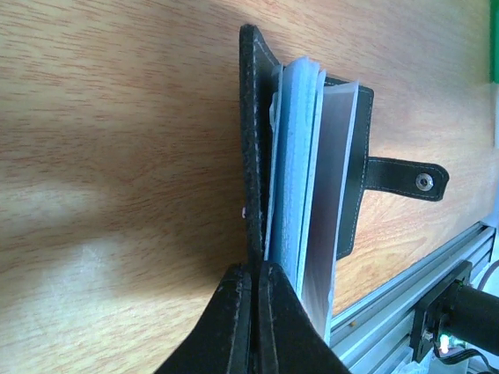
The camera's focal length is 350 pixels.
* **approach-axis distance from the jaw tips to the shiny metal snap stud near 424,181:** 7.1 centimeters
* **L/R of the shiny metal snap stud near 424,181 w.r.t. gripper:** right
